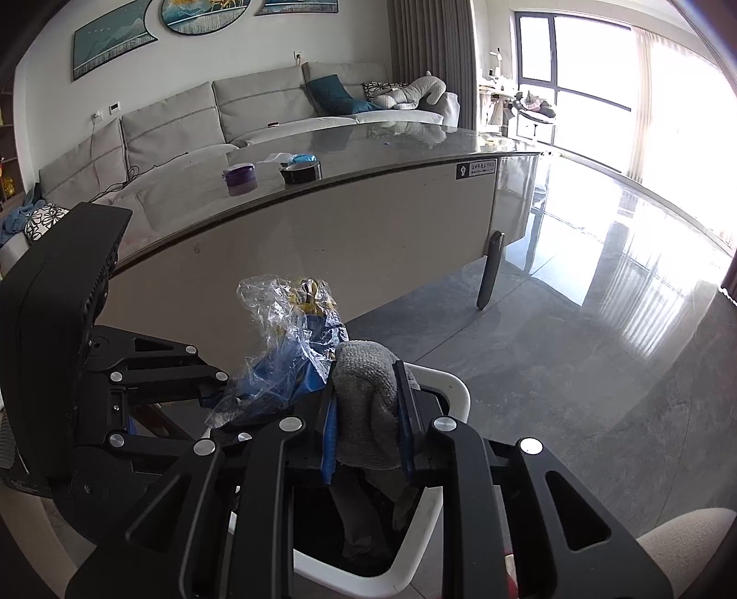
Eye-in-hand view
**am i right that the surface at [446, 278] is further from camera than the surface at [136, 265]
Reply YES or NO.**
YES

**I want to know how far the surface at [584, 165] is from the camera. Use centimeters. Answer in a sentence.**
In this image, the depth of the surface at [584, 165] is roughly 251.1 centimeters.

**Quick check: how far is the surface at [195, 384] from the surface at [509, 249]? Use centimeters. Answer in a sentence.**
Measured in 3D, the distance from the surface at [195, 384] to the surface at [509, 249] is 106.3 centimeters.

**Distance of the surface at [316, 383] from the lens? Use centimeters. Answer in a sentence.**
From where the picture was taken, the surface at [316, 383] is about 14.1 centimeters away.

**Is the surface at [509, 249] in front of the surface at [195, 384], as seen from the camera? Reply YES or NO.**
NO

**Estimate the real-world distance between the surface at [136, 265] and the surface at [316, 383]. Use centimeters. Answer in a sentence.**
The segment joining the surface at [136, 265] and the surface at [316, 383] has a length of 26.1 centimeters.

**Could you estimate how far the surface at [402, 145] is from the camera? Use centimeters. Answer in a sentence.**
The picture puts the surface at [402, 145] at a depth of 46.3 centimeters.

